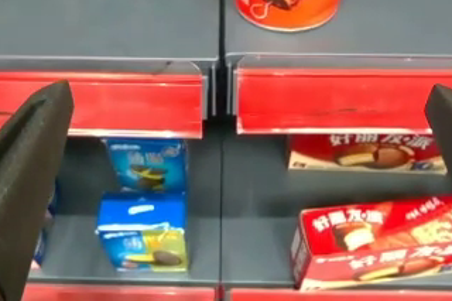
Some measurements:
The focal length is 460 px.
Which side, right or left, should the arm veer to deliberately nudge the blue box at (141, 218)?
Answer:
Left
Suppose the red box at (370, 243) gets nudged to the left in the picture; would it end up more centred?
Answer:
Yes
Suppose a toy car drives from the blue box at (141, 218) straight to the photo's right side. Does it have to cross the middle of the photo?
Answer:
Yes
